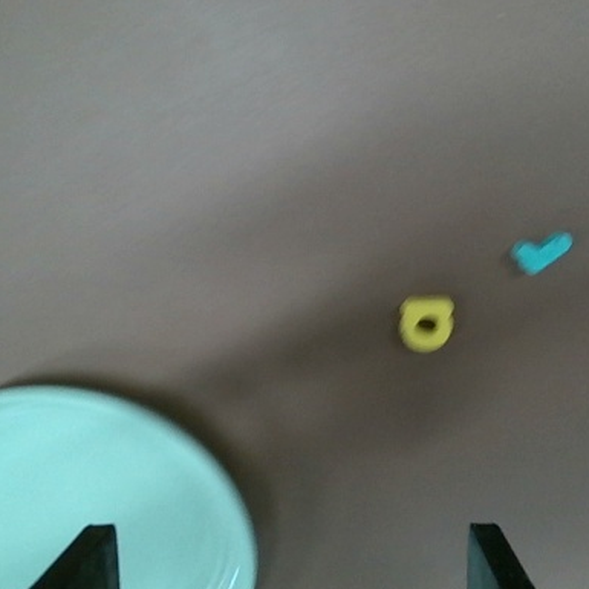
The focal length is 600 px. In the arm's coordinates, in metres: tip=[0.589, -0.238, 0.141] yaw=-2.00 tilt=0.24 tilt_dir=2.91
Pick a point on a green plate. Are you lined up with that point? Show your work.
Green plate: at (52, 528)
Going straight down, the gripper lands at: (297, 345)
Error right in the image: about -0.136 m
Error up in the image: about -0.096 m
Image right, in the arm's axes = (cos(yaw), sin(yaw)) = (cos(-2.00), sin(-2.00)) = (-0.416, -0.909)
Image up, in the arm's axes = (-sin(yaw), cos(yaw)) = (0.909, -0.416)
Move = error right * image right + error up * image up = -0.136 * (-0.416, -0.909) + (-0.096) * (0.909, -0.416) = (-0.031, 0.164) m
New position = tip + move = (0.589, -0.238) + (-0.031, 0.164) = (0.558, -0.074) m
Distance to move = sqrt((-0.031)^2 + 0.164^2) = 0.167 m
Lined up (within 0.02 m)? 0.167 >= 0.02, so no
